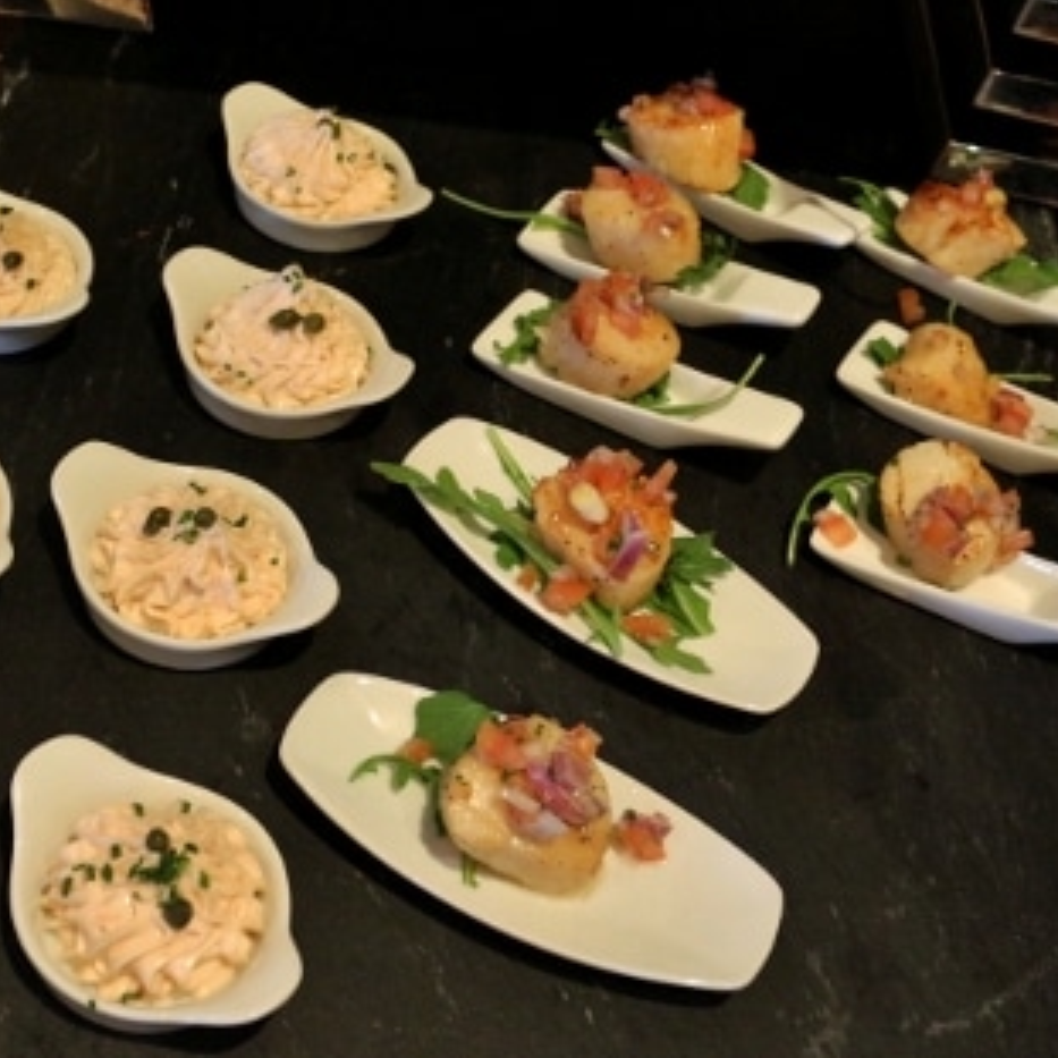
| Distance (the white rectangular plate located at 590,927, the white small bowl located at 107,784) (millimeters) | 128 |
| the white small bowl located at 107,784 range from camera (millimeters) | 702 |
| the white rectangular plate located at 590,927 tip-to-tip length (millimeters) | 136 |
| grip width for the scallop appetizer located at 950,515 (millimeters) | 44 |
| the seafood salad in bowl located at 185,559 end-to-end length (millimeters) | 80 |
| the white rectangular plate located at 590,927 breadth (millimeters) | 59 |
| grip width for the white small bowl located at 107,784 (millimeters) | 64 |
